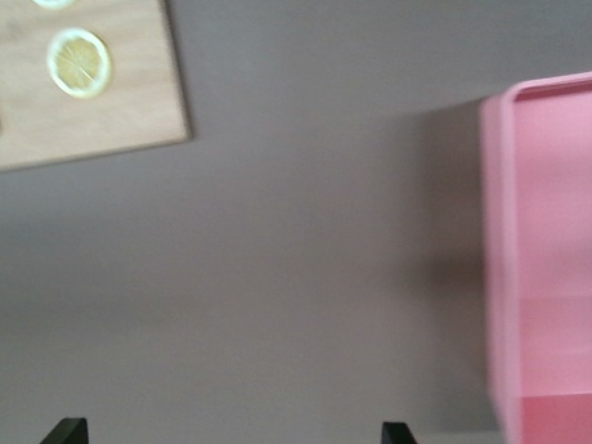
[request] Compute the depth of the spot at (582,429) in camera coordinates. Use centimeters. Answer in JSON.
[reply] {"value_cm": 45.1}
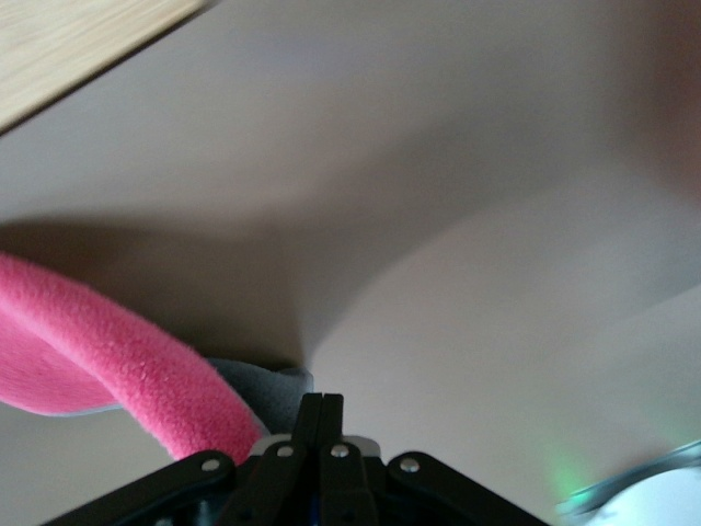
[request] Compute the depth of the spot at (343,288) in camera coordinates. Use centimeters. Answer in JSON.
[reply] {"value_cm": 28.6}
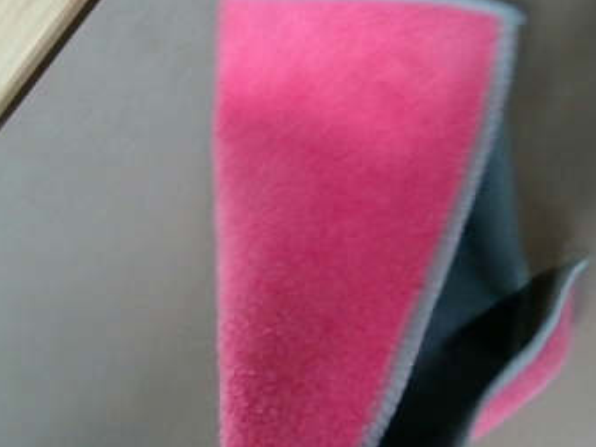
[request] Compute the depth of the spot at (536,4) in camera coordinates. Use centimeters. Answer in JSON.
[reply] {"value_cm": 24.0}
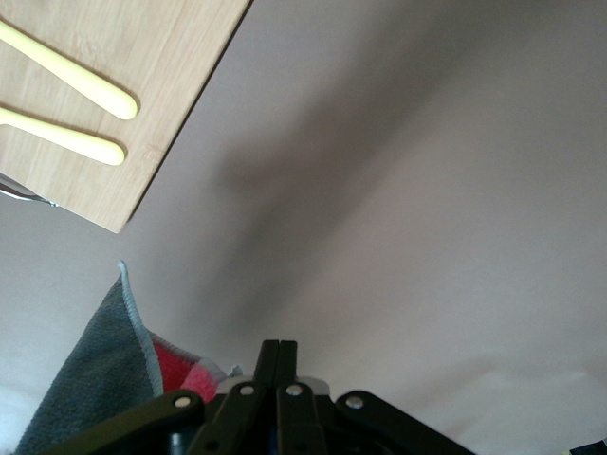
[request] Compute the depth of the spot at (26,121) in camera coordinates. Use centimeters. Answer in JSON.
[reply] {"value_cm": 30.1}
